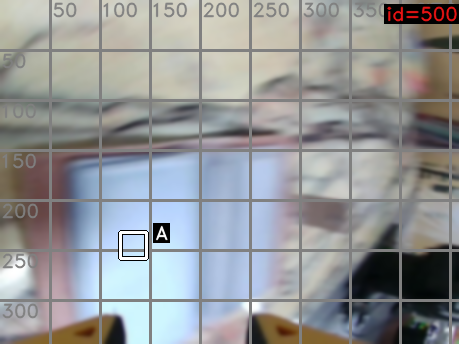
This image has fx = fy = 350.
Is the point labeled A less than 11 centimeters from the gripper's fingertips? Yes
